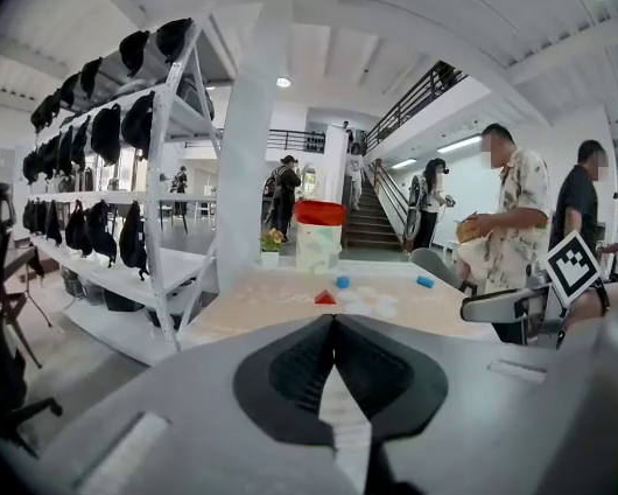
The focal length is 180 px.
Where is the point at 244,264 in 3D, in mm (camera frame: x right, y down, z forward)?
(-399, 107, 1074)

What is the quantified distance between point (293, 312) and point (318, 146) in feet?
21.73

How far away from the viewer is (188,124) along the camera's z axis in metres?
0.78

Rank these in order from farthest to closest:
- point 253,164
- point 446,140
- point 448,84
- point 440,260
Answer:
point 446,140, point 448,84, point 440,260, point 253,164

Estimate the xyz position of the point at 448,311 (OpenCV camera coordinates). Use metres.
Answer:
(0.400, 0.198, 0.412)

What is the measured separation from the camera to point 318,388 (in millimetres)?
91

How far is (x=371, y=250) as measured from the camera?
10.399 ft

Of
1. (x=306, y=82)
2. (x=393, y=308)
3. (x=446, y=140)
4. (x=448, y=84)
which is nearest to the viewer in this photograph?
(x=393, y=308)

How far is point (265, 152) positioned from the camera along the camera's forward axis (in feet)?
3.52

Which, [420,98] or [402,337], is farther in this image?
[420,98]

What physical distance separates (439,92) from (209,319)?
13.786 ft

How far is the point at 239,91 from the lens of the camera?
0.79 meters

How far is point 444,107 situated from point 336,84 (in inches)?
182.99

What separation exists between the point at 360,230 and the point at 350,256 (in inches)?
40.26

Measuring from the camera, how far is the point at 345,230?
324.5 cm

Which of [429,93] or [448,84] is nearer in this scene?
[448,84]

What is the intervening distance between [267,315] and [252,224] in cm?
77.5

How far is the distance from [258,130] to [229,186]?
1.185 feet

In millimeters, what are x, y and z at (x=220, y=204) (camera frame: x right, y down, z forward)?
(-515, -238, 966)

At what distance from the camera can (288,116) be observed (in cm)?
539.4

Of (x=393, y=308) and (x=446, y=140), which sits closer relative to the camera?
(x=393, y=308)

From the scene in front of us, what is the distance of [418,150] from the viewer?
11.235ft

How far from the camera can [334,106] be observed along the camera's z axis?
5.07 metres
